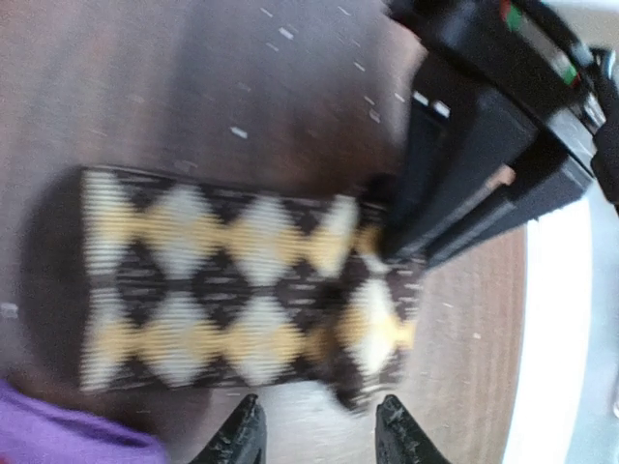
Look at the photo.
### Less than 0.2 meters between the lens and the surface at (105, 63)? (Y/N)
Y.

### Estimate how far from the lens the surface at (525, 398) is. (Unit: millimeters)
About 192 millimeters from the camera.

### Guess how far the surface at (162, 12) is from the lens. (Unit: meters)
About 0.114 meters.

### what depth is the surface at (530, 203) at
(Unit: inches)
3.5 inches from the camera.

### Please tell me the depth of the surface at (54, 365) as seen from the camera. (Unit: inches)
The camera is 3.5 inches from the surface at (54, 365).

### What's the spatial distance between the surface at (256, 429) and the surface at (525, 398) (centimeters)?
22.0 centimeters

